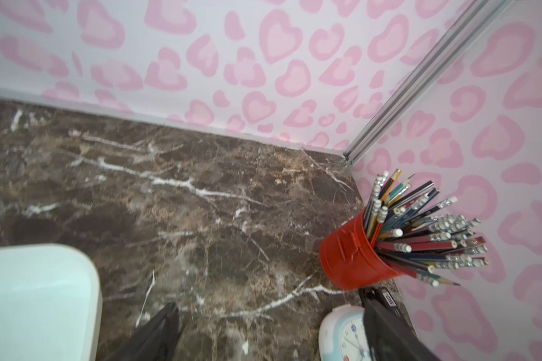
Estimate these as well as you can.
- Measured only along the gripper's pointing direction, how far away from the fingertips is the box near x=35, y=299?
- About 7.0 cm
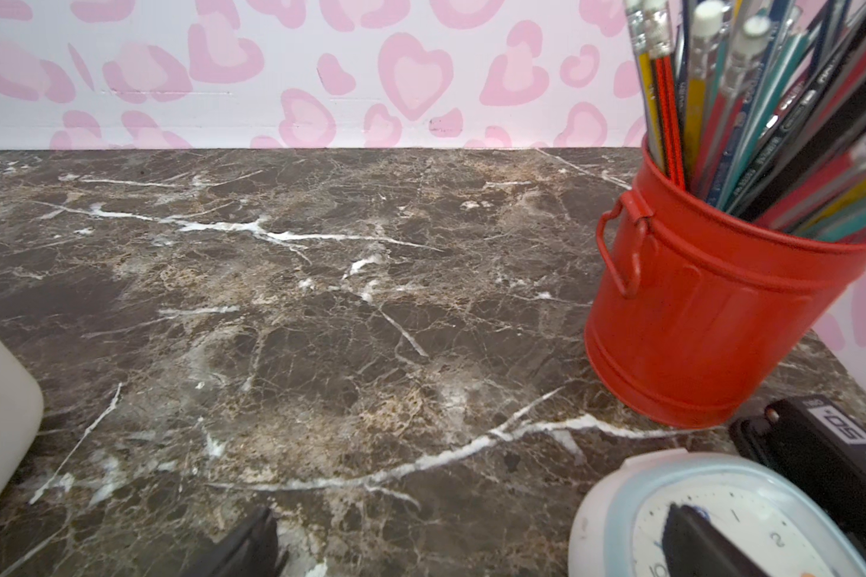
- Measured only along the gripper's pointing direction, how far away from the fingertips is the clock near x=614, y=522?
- About 2.8 cm
